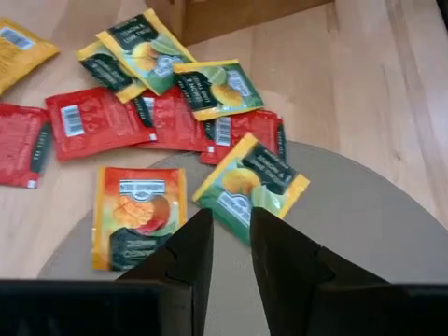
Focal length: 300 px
1. In a left-right flipped copy of this picture, which side would the green sachet seen at (251, 185) be on relative to the orange-and-green sachet seen at (137, 215), right or left? Format: JSON
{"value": "left"}
2. If a marble started at the orange-and-green sachet seen at (137, 215) and rolled straight toward the left edge of the photo, would it cross the photo's centre line? Format: JSON
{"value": "no"}
